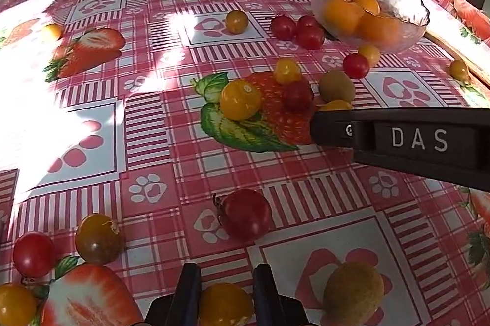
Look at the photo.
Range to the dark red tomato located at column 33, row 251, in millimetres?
115mm
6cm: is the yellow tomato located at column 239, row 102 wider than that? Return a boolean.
false
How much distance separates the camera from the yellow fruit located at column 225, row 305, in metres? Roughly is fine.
0.11m
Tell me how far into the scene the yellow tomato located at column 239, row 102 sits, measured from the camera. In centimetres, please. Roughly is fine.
17cm
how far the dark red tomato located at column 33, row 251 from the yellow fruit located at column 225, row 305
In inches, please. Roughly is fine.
3in
